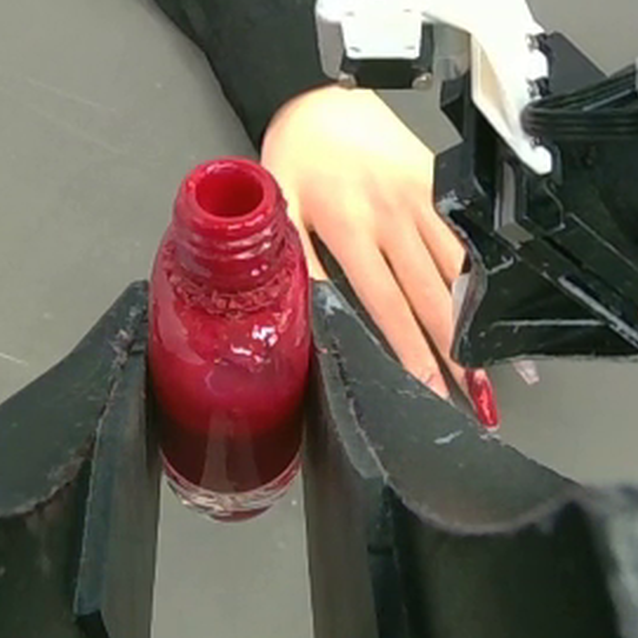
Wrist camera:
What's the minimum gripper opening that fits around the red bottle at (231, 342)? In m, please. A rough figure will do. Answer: About 0.02 m, judging by the image.
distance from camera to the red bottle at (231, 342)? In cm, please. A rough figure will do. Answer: The red bottle at (231, 342) sits about 10 cm away.
